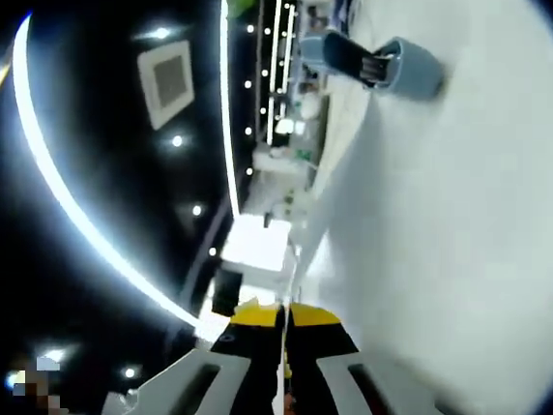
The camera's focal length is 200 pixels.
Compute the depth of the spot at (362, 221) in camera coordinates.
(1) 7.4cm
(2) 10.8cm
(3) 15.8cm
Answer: (3)
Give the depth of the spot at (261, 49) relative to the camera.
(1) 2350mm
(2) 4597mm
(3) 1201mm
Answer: (2)
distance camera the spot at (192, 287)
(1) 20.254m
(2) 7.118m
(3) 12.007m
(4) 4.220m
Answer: (4)
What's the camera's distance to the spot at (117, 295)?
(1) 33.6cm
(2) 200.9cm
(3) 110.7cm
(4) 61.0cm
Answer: (2)
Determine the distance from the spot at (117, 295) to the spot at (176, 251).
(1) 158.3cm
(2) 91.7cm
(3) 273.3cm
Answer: (1)
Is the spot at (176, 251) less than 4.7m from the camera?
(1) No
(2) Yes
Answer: (2)
